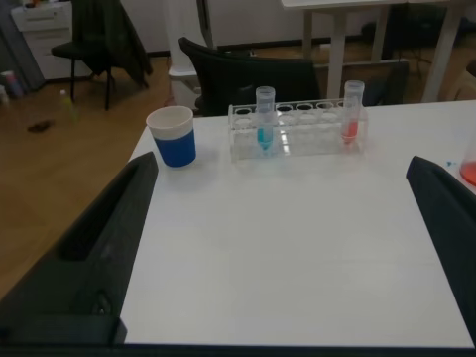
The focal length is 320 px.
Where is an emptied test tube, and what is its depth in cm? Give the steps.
Position in the image: (353, 88)
Endpoints: (350, 143), (355, 80)
Span in the image = √((355 − 350)² + (143 − 80)²) = 63 px
Actual span ≈ 10.6 cm
Depth = focal length × actual span / span in the image = 320 × 10.6 / 63 = 53.8 cm
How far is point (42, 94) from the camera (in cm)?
267.2
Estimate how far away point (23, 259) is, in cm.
133.2
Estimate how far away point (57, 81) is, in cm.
286.9
